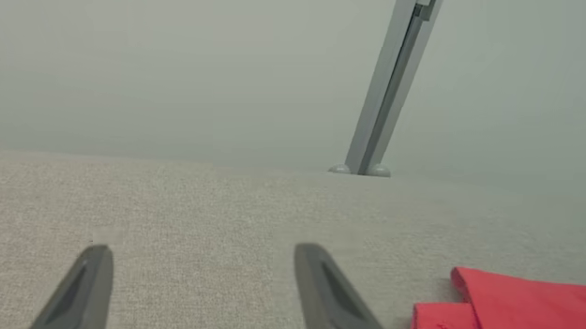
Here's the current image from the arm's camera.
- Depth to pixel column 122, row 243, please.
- 27.4 cm.
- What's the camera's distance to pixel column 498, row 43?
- 75.7 cm.
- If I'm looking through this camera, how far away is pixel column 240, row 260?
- 28.4 cm.
